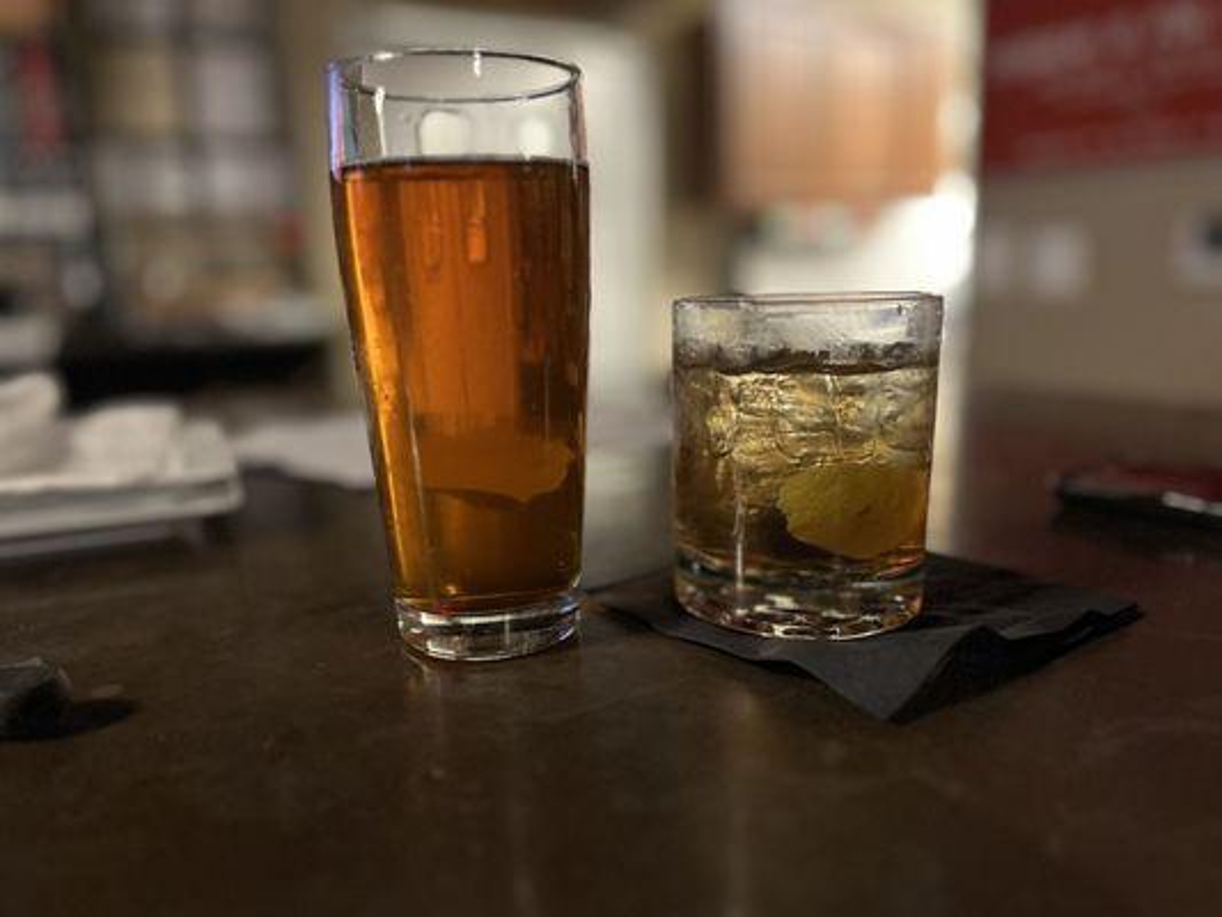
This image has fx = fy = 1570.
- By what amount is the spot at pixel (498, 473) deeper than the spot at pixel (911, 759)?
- It's 3.0 inches deeper.
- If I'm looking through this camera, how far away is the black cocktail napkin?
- 17.8 inches, roughly.
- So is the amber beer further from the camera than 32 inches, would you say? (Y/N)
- N
